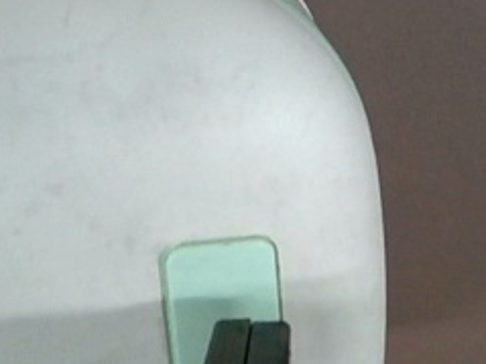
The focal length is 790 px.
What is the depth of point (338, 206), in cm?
17.8
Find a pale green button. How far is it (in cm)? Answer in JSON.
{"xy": [218, 295], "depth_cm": 17.5}
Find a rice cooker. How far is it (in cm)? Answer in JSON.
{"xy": [15, 194], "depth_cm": 16.7}
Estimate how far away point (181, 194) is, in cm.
17.0
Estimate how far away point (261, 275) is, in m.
0.175
